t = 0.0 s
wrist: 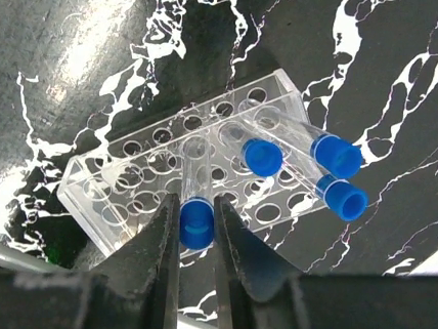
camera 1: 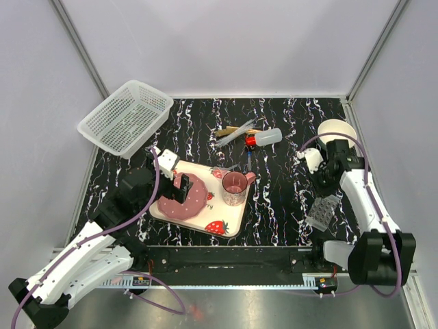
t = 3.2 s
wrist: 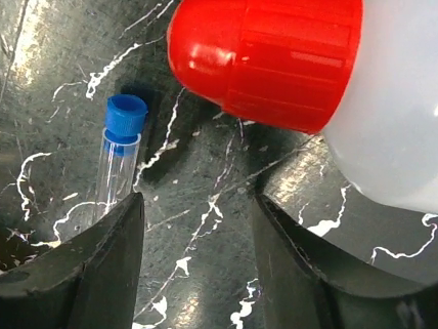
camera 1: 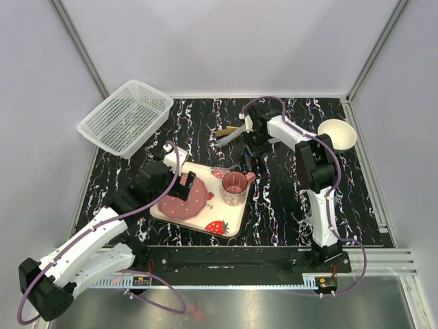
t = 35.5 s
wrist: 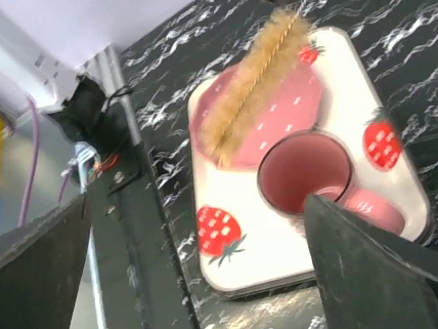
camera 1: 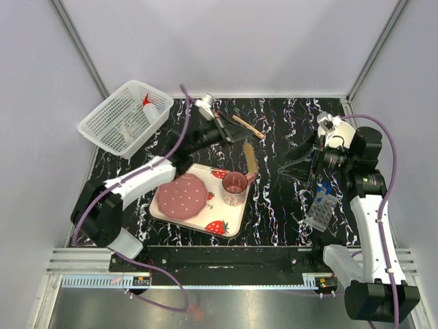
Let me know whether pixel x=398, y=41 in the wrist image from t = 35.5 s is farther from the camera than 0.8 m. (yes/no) No.
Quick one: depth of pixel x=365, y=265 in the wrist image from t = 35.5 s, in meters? 0.097
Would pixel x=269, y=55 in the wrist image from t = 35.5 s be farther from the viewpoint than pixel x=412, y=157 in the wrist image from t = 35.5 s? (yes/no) No.
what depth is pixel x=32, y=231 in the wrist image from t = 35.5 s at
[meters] 0.103
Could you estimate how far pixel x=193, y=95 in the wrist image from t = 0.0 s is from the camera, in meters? 0.220
